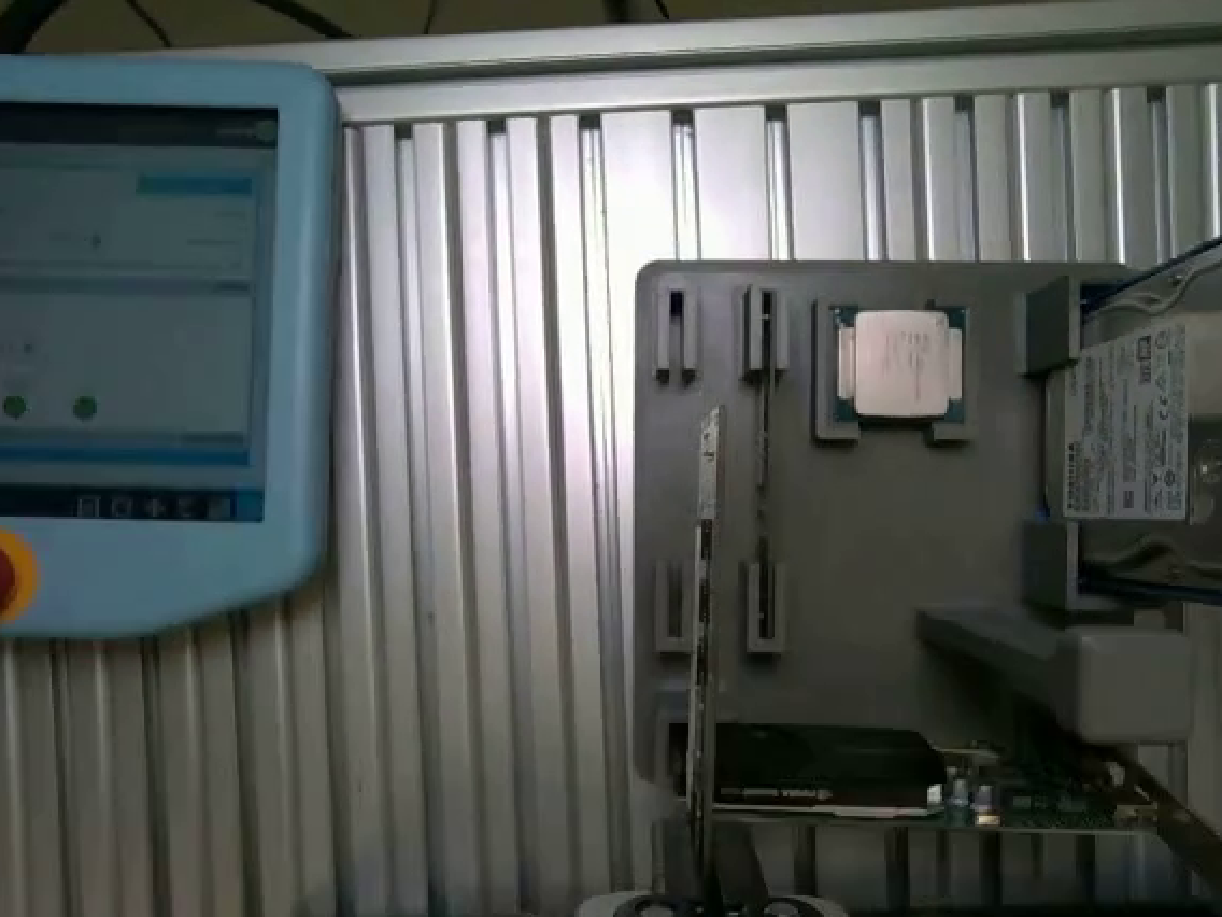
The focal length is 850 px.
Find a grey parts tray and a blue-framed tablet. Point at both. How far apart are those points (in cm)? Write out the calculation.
Grey parts tray: at (889, 522), depth ≈ 35.1 cm
Blue-framed tablet: at (145, 205), depth ≈ 33.4 cm
Difference across the image ≈ 32.6 cm
Depth difference = 35.1 − 33.4 = 1.7 cm
Straight-line distance = √(difference across the image² + depth difference²) = √(32.6² + 1.7²) = 32.6 cm
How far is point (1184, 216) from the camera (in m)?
0.35
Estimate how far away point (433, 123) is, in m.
0.36
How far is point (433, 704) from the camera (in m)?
0.36
